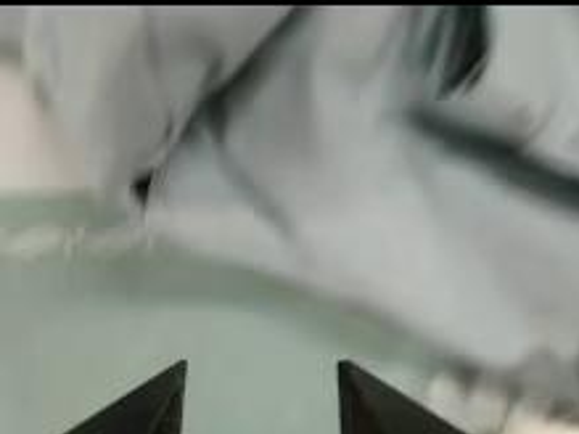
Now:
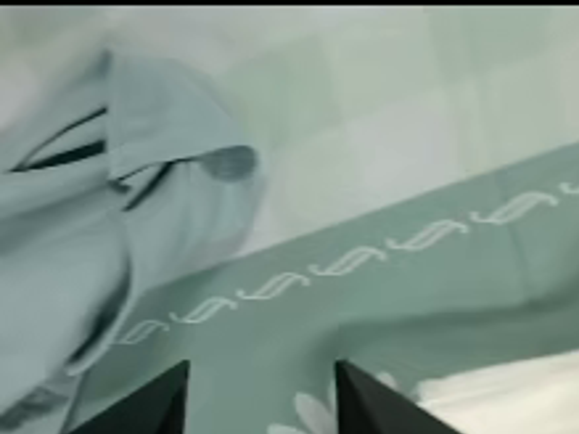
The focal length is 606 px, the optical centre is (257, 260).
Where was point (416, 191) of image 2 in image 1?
out of view
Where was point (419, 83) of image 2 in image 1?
out of view
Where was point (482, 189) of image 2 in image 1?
out of view
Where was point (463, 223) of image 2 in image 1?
out of view
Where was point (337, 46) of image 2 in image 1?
out of view
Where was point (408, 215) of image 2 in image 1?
out of view
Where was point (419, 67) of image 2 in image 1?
out of view
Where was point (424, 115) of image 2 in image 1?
out of view
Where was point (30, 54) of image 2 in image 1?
out of view
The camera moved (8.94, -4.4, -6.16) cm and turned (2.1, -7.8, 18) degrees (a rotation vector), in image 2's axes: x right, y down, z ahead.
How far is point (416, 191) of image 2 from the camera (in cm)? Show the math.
Same point in image 1: out of view, so can't triangulate
Depth: about 26.9 cm
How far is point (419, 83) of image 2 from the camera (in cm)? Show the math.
Same point in image 1: out of view, so can't triangulate
Depth: about 25.4 cm
